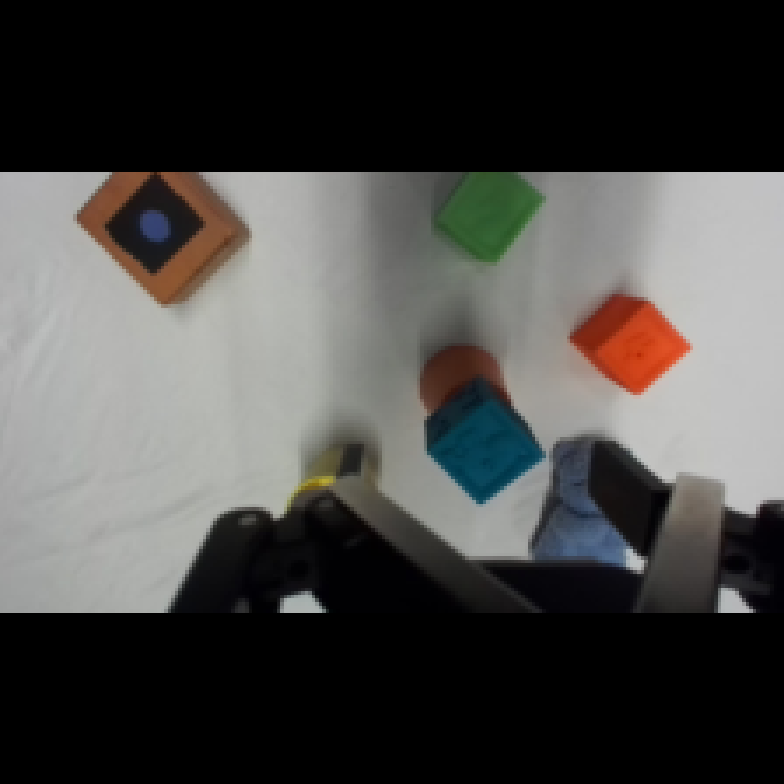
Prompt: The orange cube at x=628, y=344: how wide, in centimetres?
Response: about 7.4 cm

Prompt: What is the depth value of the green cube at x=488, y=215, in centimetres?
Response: about 29.8 cm

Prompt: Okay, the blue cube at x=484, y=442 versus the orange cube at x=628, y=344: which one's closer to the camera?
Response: the blue cube

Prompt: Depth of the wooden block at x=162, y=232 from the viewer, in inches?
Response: about 12.5 in

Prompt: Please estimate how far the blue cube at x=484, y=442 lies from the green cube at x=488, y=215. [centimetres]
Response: about 16.1 cm

